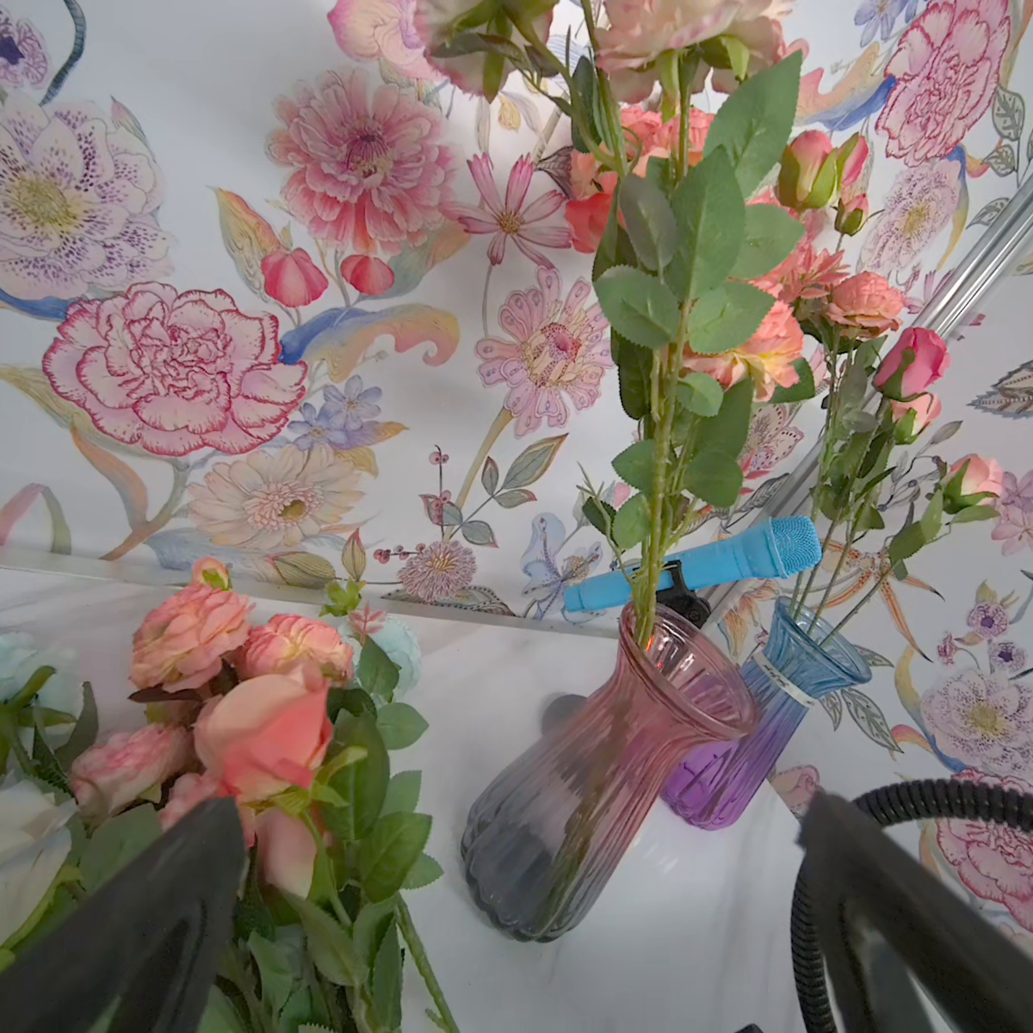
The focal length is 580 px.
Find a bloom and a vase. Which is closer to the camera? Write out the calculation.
Bloom: pixel (35, 184), depth ≈ 33.0 cm
Vase: pixel (558, 815), depth ≈ 36.7 cm
Comparison: 33.0 < 36.7
Closer: bloom
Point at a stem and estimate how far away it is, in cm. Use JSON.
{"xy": [425, 966], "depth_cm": 28.5}
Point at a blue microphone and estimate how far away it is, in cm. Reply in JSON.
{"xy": [776, 550], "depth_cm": 47.2}
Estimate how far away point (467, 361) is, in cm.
51.1
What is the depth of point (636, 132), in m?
0.263
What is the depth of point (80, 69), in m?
0.312
